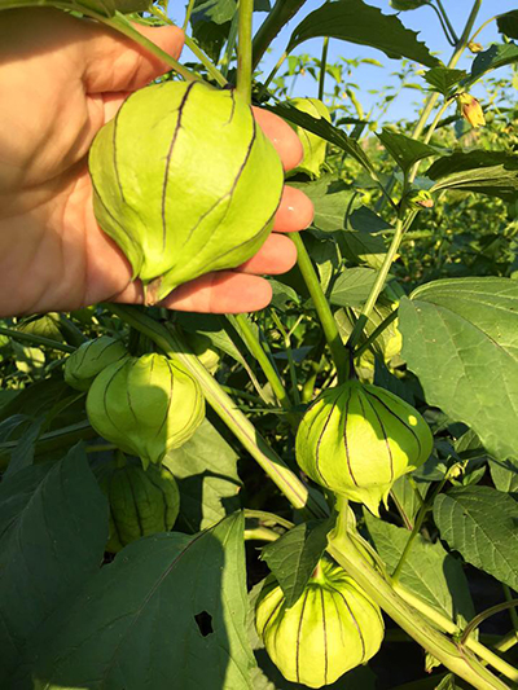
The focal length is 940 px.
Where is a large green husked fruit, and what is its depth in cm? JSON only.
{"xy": [185, 183], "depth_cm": 26.8}
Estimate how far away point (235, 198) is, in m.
0.272
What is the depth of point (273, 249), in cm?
34.7
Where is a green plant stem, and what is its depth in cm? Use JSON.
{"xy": [227, 413], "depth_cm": 37.1}
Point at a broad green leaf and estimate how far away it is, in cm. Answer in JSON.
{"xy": [205, 478], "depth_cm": 45.1}
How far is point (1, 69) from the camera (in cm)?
29.7
